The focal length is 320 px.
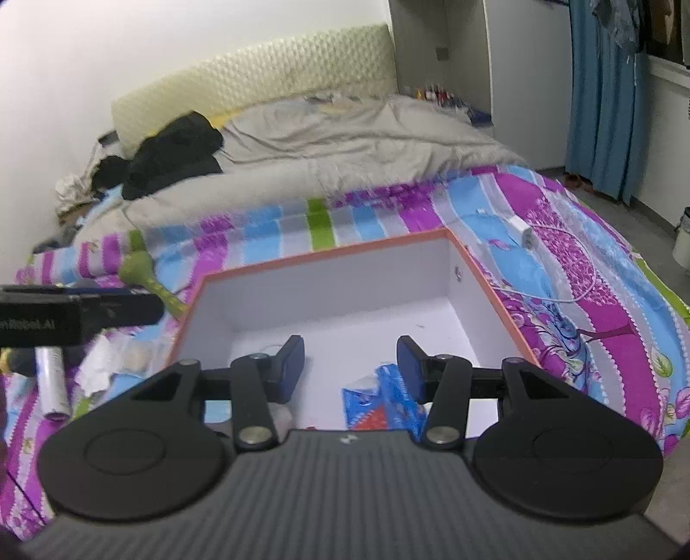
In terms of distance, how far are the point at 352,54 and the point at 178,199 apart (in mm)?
1458

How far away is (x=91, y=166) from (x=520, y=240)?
224.1 centimetres

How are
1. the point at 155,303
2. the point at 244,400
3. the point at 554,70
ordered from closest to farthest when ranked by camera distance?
the point at 244,400 → the point at 155,303 → the point at 554,70

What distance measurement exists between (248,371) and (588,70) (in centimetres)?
238.5

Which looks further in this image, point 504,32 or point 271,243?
point 504,32

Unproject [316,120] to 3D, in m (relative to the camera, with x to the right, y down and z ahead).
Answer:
(-0.115, -0.509, 1.033)

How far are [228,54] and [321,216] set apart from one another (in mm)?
1582

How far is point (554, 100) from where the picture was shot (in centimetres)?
154.9

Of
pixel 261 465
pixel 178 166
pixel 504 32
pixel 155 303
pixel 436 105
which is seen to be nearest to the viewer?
pixel 261 465

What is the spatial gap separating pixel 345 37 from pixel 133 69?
1.36 metres

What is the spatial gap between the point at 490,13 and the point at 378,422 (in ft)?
6.24

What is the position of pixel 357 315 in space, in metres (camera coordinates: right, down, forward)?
(0.011, 0.071, 0.459)

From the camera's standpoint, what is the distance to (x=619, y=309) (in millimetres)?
336

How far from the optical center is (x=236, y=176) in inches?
29.58

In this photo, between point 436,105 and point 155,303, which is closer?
point 155,303

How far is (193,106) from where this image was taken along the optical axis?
159.2cm

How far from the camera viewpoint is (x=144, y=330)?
19.69 inches

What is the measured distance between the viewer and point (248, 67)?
1.55 metres

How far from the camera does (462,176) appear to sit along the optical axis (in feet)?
2.19

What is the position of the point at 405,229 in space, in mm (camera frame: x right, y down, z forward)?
(108, -71, 613)

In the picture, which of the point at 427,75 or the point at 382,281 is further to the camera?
the point at 427,75

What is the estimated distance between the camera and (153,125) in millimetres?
1577

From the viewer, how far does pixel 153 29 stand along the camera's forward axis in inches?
50.65
